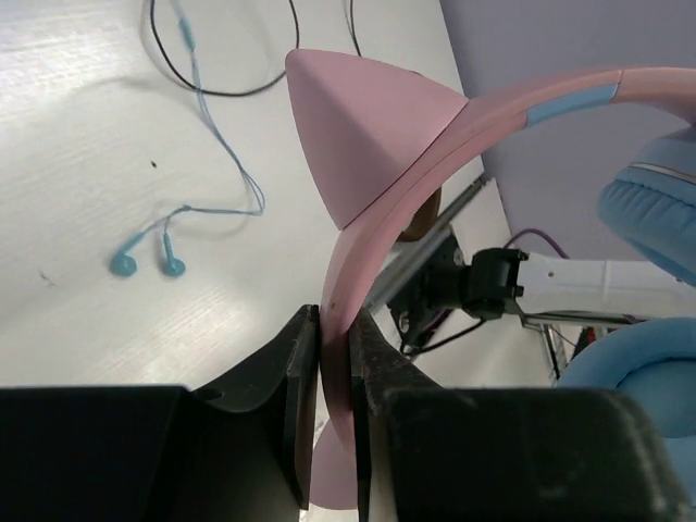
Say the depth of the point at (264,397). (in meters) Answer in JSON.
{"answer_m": 0.070}
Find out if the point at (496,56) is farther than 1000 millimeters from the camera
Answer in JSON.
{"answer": false}
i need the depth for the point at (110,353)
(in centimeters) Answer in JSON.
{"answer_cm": 31.7}
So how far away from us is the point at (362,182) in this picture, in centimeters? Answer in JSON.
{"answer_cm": 11.3}
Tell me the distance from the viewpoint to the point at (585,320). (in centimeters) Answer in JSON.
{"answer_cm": 59.6}
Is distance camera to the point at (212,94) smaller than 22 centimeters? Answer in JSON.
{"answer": false}
